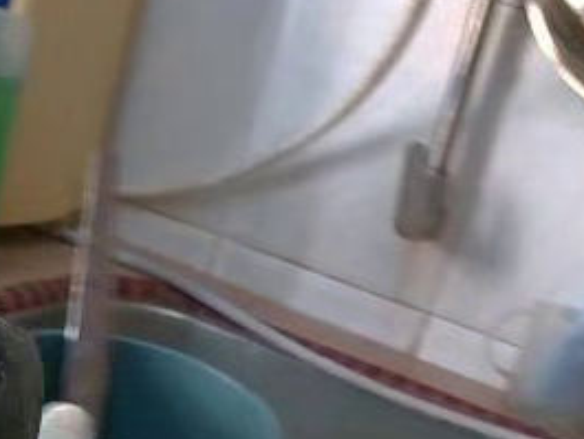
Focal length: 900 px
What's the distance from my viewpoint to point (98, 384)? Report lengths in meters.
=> 0.27 meters
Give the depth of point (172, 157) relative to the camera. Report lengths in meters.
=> 0.77 meters
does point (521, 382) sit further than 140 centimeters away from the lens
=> nope
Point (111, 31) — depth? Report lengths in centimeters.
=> 73 centimeters
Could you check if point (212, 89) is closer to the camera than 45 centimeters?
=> nope
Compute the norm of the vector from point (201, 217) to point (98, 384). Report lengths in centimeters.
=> 50 centimeters
